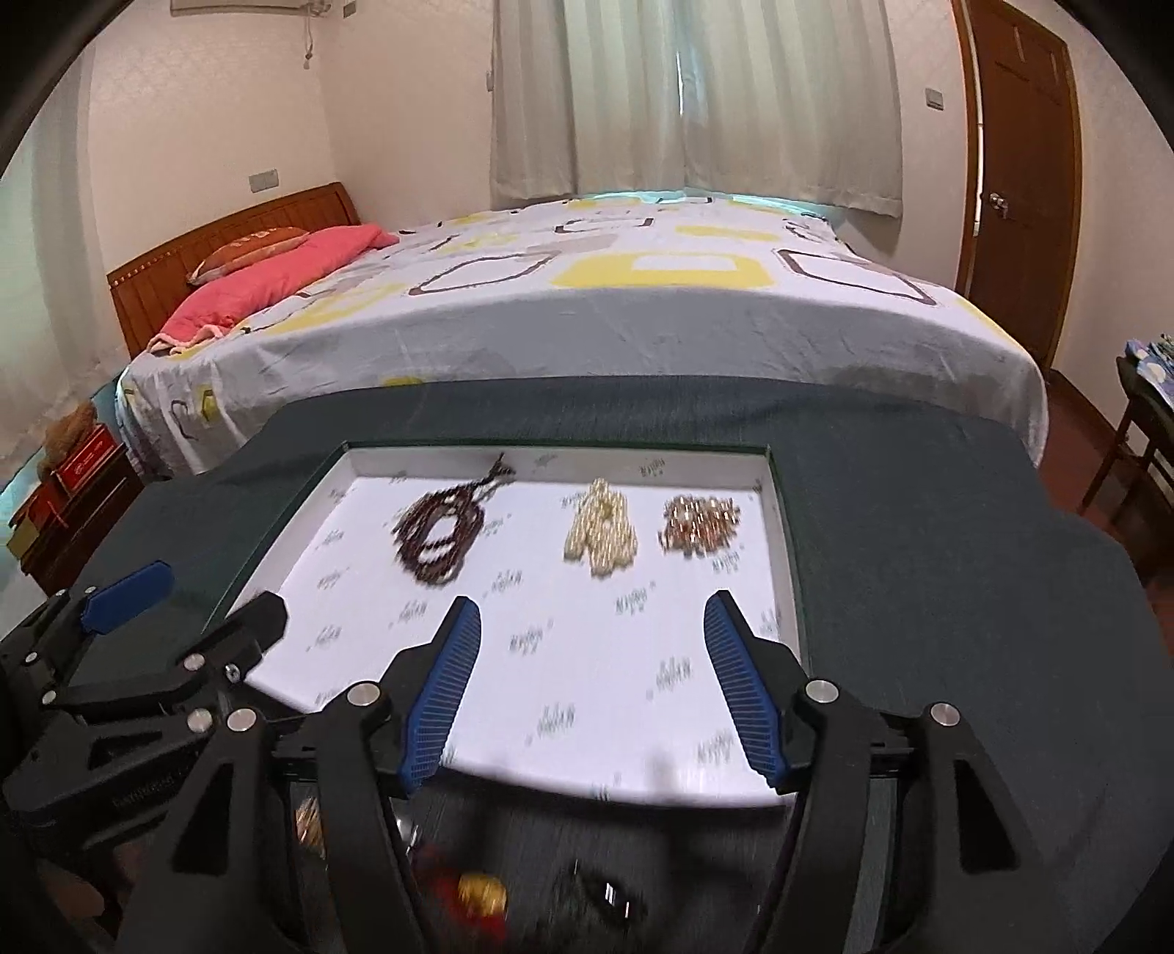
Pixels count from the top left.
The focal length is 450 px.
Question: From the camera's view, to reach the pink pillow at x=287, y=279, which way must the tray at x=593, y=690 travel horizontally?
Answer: left

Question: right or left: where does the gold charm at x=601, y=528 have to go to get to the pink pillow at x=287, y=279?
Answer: left

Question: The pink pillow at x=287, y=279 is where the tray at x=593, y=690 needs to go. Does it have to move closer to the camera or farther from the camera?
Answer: farther

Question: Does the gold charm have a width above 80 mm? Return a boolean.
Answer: false

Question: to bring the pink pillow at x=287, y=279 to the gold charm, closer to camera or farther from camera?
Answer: closer

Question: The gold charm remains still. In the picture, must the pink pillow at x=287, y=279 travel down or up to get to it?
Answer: down

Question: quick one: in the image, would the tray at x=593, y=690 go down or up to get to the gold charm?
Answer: up

